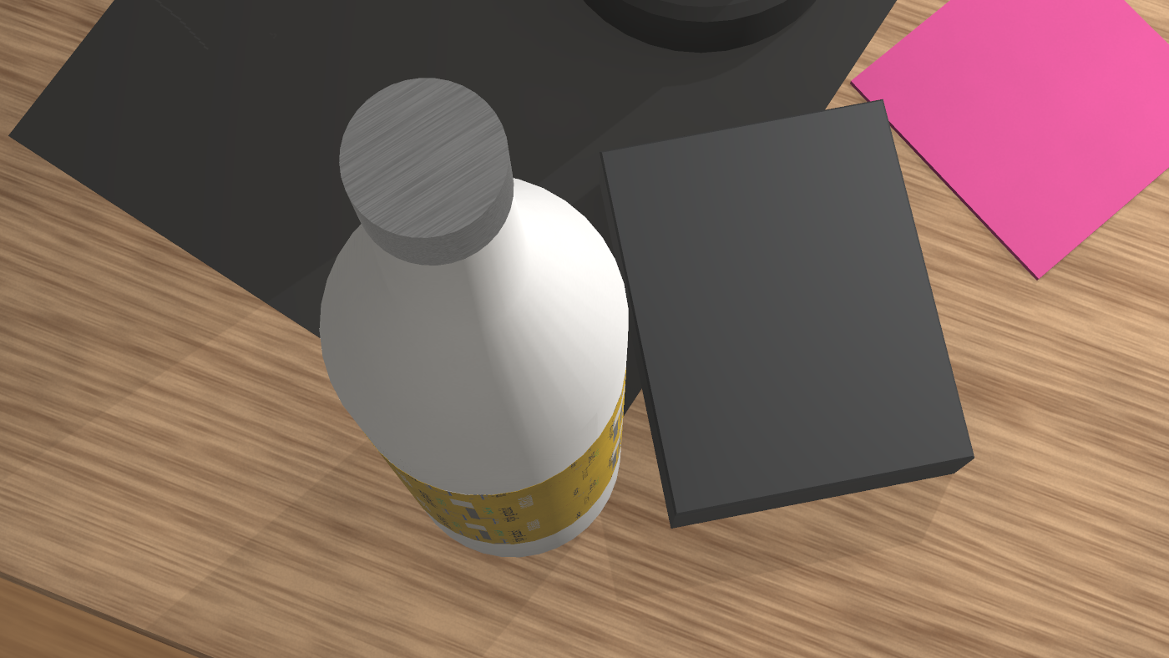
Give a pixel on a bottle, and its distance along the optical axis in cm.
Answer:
(474,325), 34.1 cm

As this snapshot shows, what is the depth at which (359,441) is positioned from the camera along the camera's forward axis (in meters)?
0.580

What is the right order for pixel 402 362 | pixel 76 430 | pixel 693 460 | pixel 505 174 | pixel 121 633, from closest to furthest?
1. pixel 505 174
2. pixel 402 362
3. pixel 693 460
4. pixel 76 430
5. pixel 121 633

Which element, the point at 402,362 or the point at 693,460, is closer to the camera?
the point at 402,362

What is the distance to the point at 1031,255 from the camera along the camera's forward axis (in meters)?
0.591

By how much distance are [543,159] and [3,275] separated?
20.4 cm

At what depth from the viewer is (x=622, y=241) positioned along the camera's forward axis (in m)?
0.560

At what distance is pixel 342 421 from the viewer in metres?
0.581

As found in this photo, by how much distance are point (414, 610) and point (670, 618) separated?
89 mm

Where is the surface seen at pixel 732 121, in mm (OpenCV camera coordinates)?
(56, -78, 607)

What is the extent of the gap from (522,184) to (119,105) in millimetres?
273

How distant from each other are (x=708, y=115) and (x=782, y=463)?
144 millimetres

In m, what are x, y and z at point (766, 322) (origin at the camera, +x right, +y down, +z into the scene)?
(0.062, -0.002, 0.553)

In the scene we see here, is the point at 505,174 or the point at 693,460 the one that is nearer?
the point at 505,174

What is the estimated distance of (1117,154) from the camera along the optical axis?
23.63 inches

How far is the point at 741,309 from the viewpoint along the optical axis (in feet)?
1.817

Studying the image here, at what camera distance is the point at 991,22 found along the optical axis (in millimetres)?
614

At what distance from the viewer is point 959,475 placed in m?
0.574
